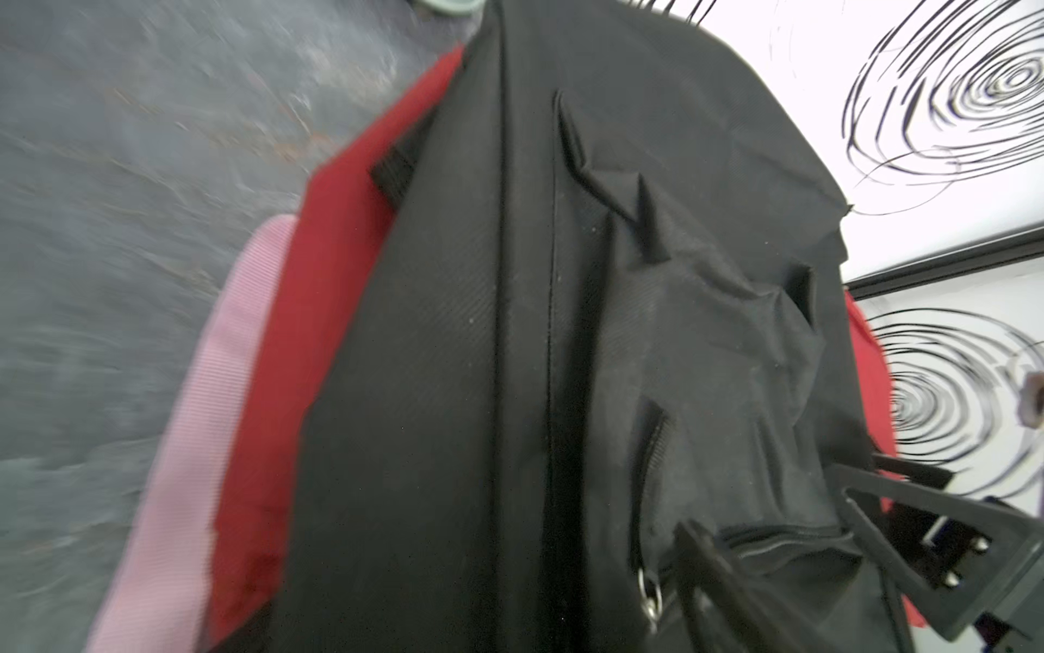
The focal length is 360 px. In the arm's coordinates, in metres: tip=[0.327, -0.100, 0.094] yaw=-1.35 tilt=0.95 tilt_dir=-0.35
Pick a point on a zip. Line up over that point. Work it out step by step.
Zip: pixel (784, 538)
Going straight down, the gripper lands at: (402, 498)
Offset right in the image ≈ 0.146 m
Offset up in the image ≈ -0.019 m
Image right, in the arm's axes = (cos(yaw), sin(yaw)) = (cos(-1.35), sin(-1.35)) = (0.219, -0.976)
Image up, in the arm's axes = (-sin(yaw), cos(yaw)) = (0.976, 0.219)
Move = offset right × image right + offset up × image up = 0.146 × (0.219, -0.976) + (-0.019) × (0.976, 0.219) = (0.013, -0.147) m
Goal = tip + move = (0.327, -0.100) + (0.013, -0.147) = (0.340, -0.247) m
Length of the move = √(0.013² + (-0.147)²) = 0.148 m
Lined up already (within 0.02 m)? 0.148 ≥ 0.02, so no
